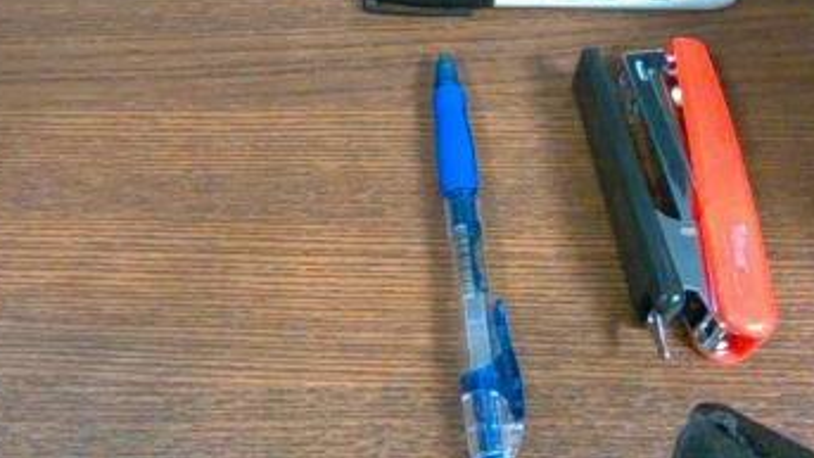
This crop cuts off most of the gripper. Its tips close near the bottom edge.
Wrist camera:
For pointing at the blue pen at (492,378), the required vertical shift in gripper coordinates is down.
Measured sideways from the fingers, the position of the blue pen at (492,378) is 1.9 inches right.
